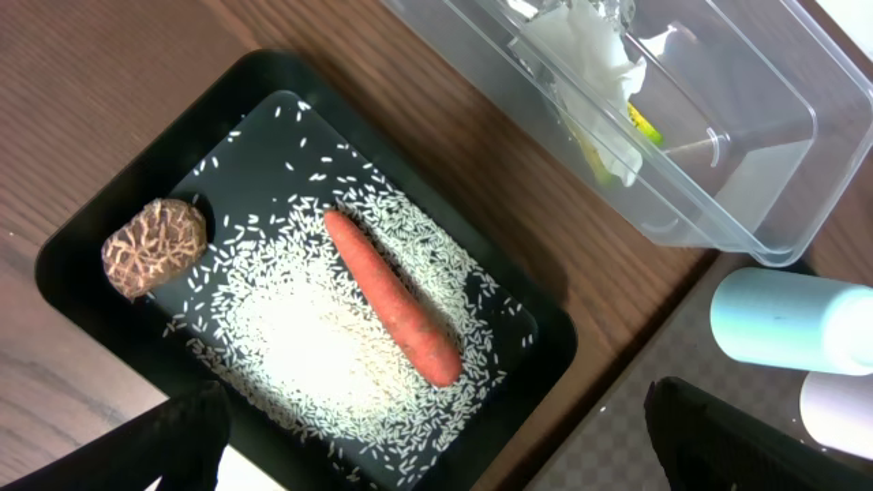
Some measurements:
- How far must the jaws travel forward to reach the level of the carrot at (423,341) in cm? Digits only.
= 15
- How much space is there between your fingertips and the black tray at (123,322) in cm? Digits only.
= 26
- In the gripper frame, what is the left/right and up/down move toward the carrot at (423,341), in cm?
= 1 left, 10 down
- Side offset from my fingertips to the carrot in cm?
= 1 left
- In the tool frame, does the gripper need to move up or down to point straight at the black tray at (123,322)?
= down
